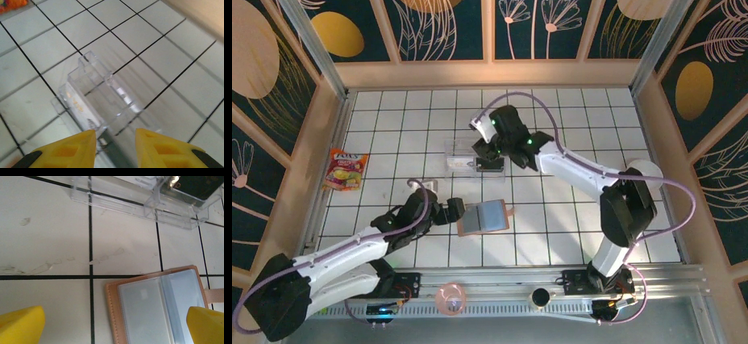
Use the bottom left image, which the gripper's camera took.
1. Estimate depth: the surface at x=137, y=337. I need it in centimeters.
The surface at x=137, y=337 sits about 15.5 cm away.
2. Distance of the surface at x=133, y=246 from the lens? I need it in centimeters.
18.1 cm, roughly.
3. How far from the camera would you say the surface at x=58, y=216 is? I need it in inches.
It's roughly 5.8 in from the lens.
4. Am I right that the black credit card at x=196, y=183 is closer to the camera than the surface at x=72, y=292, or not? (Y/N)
N
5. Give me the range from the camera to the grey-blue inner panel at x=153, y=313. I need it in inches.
Roughly 6.6 in from the viewpoint.
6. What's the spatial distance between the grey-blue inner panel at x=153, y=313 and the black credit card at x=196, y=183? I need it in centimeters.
About 17.1 cm apart.
